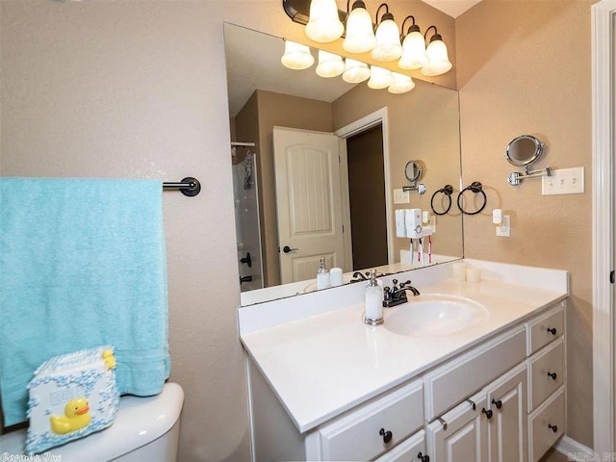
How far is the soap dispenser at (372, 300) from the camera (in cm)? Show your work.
Edge pixels: (373, 269), (373, 325)
True size ≈ 21.7 cm
Size in pixels = 325 − 269 = 56 px
Focal length ≈ 270 px
Distance = focal length × true size / size in pixels = 270 × 21.7 / 56 = 104.6 cm
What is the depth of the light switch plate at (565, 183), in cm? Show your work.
Edge pixels: (541, 182), (584, 180)
True size ≈ 20.0 cm
Size in pixels = √((584 − 541)² + (182 − 180)²) = 43 px
Distance = focal length × true size / size in pixels = 270 × 20.0 / 43 = 125.6 cm
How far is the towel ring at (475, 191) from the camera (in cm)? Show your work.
Edge pixels: (472, 181), (472, 216)
True size ≈ 20.0 cm
Size in pixels = 216 − 181 = 35 px
Distance = focal length × true size / size in pixels = 270 × 20.0 / 35 = 154.3 cm
